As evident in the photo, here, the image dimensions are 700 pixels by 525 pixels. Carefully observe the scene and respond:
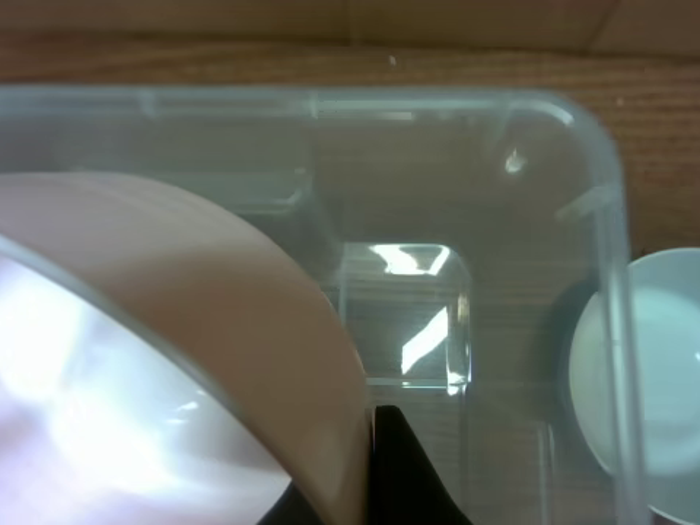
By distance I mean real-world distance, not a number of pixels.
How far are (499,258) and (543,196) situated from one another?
0.367 ft

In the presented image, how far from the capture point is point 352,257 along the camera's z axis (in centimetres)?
26.3

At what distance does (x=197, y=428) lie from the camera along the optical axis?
128 mm

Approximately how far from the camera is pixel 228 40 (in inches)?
11.92

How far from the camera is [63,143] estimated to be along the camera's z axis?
0.157m

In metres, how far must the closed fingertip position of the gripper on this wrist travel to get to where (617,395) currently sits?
0.076

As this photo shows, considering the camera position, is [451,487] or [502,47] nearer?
[451,487]

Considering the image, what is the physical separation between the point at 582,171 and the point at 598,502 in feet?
0.619

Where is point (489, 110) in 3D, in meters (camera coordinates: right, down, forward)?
(0.042, -0.046, 0.140)

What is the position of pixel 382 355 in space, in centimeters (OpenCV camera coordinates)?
(1.8, 5.0, 25.5)

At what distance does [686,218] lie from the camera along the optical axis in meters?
0.265

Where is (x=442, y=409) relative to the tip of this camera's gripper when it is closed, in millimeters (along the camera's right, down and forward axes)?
(47, 43, 154)

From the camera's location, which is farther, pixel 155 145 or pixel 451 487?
pixel 451 487

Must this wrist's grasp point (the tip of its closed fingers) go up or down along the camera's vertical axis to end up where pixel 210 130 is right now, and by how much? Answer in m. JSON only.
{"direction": "up", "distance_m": 0.076}

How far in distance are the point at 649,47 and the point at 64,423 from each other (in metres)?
0.346

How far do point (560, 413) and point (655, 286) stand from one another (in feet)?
0.279

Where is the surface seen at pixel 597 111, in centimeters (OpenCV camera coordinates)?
(15.0, -9.1, 28.0)

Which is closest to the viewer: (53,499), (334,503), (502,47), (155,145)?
(334,503)

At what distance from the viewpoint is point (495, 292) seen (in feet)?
0.849

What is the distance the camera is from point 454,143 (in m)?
0.150

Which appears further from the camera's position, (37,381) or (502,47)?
(502,47)

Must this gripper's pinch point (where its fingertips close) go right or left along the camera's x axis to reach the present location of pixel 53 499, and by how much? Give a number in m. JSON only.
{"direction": "left", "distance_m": 0.078}

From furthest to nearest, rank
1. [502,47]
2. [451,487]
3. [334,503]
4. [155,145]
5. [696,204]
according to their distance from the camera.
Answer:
[502,47], [696,204], [451,487], [155,145], [334,503]

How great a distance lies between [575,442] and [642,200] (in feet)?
0.466

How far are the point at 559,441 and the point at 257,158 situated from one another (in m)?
0.208

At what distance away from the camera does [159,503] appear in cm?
12.9

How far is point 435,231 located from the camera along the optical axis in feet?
0.776
